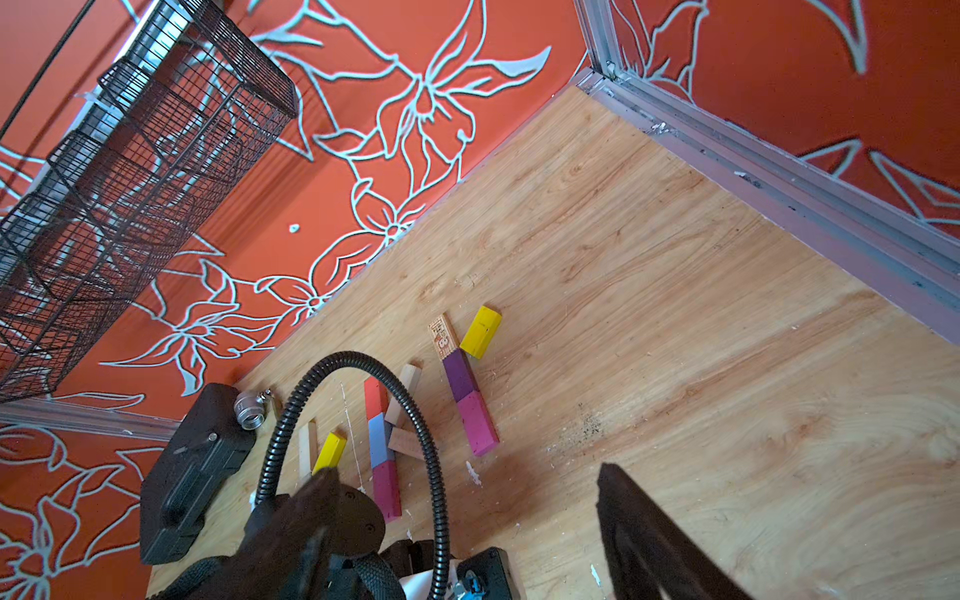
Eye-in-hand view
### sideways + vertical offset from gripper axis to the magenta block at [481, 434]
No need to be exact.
To line the gripper up with the magenta block at [481, 434] in its own frame, it should move 11 mm to the right and 209 mm down.

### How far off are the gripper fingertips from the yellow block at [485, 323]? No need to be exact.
The separation between the fingertips and the yellow block at [485, 323] measures 338 mm.

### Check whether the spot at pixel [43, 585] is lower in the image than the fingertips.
Yes.

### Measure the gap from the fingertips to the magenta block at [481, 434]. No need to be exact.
The magenta block at [481, 434] lies roughly 293 mm from the fingertips.

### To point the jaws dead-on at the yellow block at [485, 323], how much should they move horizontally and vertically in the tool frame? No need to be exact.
In the gripper frame, pointing the fingers straight at the yellow block at [485, 323] calls for a shift of 17 mm to the right and 139 mm down.

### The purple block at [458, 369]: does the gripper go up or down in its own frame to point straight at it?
In the gripper's frame, the vertical direction toward the purple block at [458, 369] is down.

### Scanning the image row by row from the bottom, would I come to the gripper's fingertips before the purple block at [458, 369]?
Yes.

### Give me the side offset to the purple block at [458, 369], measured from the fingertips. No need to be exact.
For the fingers to line up with the purple block at [458, 369], the hand should shift 18 mm to the left.

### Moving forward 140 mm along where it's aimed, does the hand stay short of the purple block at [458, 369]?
yes

